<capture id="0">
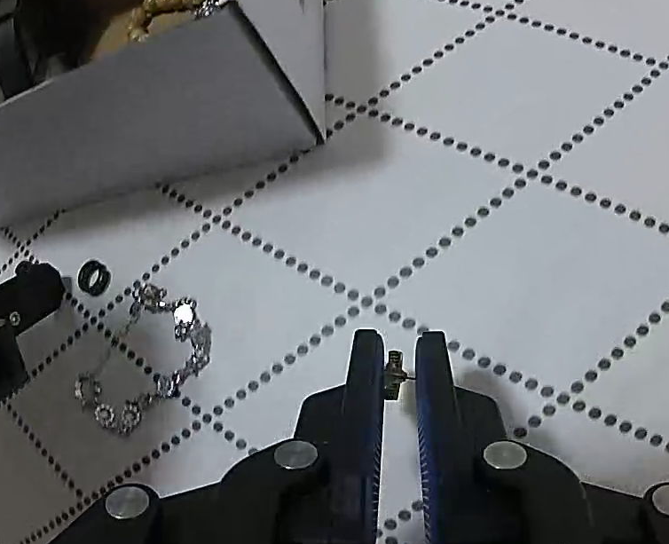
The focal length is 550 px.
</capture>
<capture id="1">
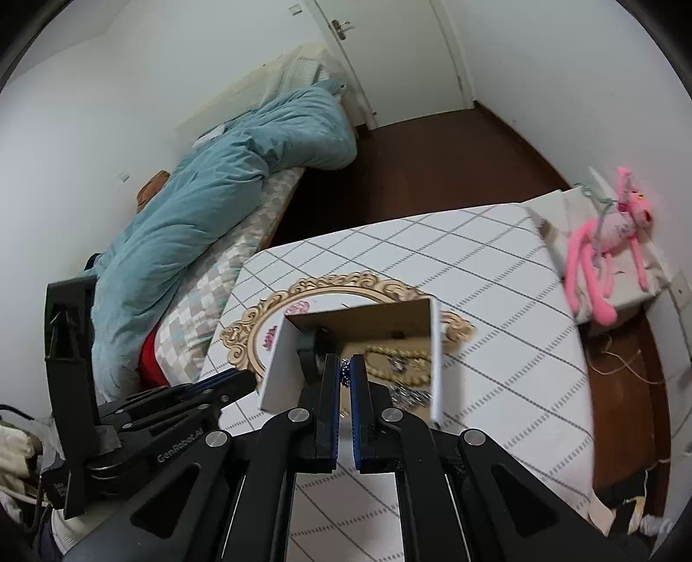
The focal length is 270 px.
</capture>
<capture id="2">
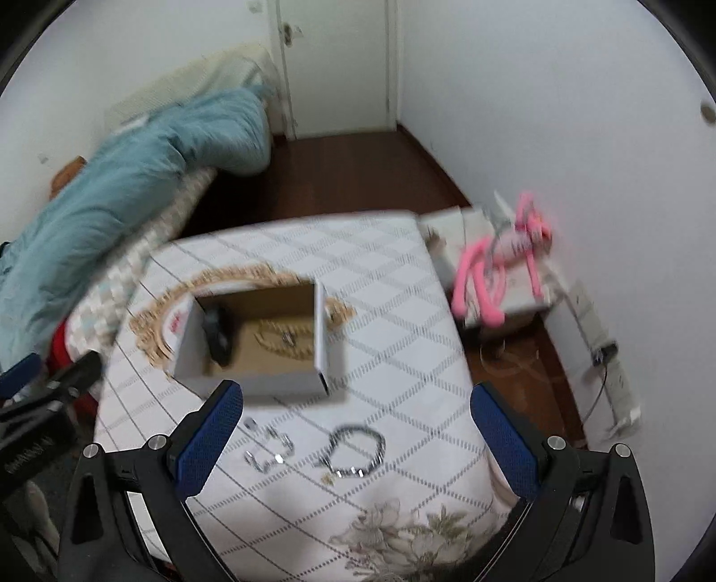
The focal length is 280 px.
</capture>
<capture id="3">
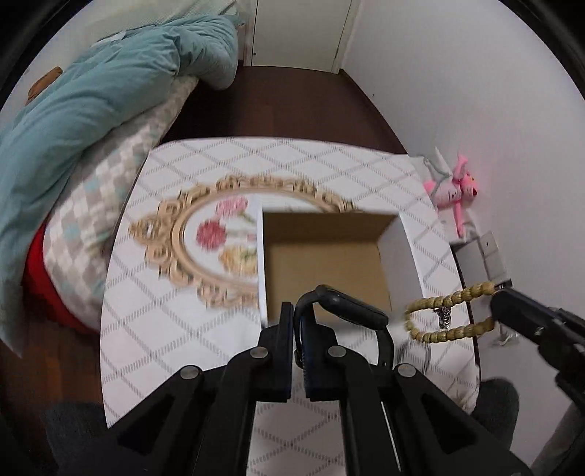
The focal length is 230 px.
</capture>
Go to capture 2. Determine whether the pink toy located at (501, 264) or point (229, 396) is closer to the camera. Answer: point (229, 396)
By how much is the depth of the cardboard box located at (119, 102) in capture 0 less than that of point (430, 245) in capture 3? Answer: 0.192 meters
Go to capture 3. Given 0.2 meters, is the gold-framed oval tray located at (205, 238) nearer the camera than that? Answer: no
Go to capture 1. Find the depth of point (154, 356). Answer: 0.447 meters
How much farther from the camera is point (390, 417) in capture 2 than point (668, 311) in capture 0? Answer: 0.163 meters
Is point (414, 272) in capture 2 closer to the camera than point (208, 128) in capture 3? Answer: yes
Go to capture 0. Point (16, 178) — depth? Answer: 0.189 meters
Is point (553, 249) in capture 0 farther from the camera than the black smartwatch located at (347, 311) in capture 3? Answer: yes
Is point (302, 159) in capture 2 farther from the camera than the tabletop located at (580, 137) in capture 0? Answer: yes
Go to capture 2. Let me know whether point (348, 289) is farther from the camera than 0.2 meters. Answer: yes
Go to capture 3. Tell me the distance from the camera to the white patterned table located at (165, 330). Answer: 0.224 meters
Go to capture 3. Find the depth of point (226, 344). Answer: 0.232 meters
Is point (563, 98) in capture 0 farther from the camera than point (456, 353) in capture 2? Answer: no
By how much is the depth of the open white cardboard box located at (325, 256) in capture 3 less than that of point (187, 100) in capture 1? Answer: 1.360 meters
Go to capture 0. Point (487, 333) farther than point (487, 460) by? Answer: 0.075 meters
